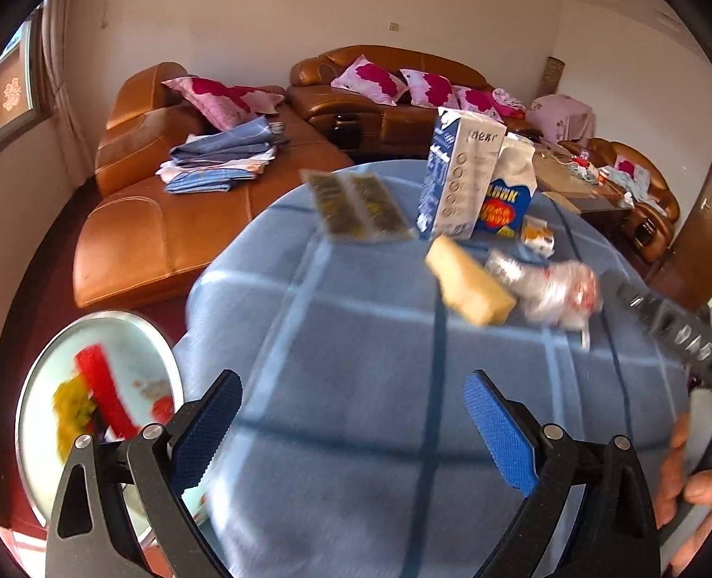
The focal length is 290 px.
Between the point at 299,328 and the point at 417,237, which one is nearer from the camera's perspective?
the point at 299,328

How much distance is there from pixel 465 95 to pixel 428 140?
815mm

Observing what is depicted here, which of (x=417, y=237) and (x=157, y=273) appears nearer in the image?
(x=417, y=237)

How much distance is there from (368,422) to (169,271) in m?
0.69

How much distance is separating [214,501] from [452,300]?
21.5 centimetres

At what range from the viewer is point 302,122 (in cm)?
126.7

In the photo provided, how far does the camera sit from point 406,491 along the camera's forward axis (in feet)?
0.41

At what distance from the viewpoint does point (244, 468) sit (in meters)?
0.12

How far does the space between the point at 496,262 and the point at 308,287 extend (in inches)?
6.00

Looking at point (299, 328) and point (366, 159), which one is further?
point (366, 159)

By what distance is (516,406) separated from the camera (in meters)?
0.08

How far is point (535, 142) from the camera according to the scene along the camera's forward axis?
1.47m

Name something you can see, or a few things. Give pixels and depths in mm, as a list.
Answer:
- bin (135, 328): 185 mm
- blue checked table (353, 342): 188 mm

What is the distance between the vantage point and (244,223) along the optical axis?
696mm

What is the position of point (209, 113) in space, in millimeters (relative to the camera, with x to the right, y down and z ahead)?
(-653, -795, 982)

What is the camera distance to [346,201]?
28.8cm

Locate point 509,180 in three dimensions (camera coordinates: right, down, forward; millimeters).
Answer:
(161, -114, 254)

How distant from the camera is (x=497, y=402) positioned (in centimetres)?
8.2
